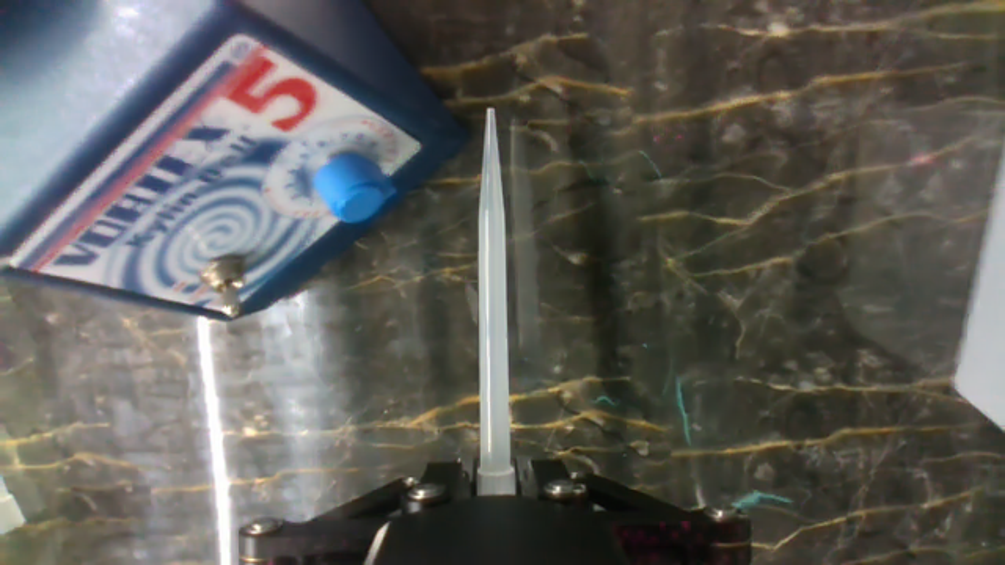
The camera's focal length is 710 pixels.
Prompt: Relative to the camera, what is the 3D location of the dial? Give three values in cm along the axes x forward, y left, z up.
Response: 24.0, 4.9, 4.8

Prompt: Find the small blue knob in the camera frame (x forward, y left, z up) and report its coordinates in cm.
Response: 23.4, 5.1, 2.9

